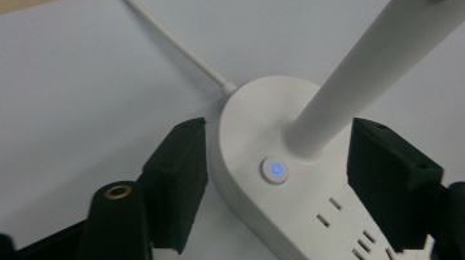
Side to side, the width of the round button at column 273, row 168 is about 1.5 cm.
